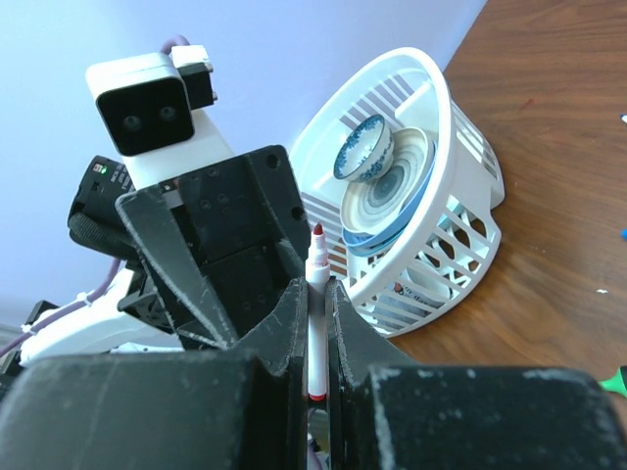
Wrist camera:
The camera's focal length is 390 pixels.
Tell me by how much the spot at (209, 248) is farther from the camera than the thin white pen at pixel (315, 328). Roughly is fine.
6 centimeters.

what is distance of the spot at (363, 171) to the camera
Roughly is fine.
58 centimeters.

I'd like the distance from the camera to the spot at (277, 55). Roughly is fine.
65 centimeters.

Quick one: the spot at (112, 67) nearer the lens than the spot at (81, 249)?
Yes.

What's the depth to the spot at (156, 170)? Roughly is fine.
20 centimeters.

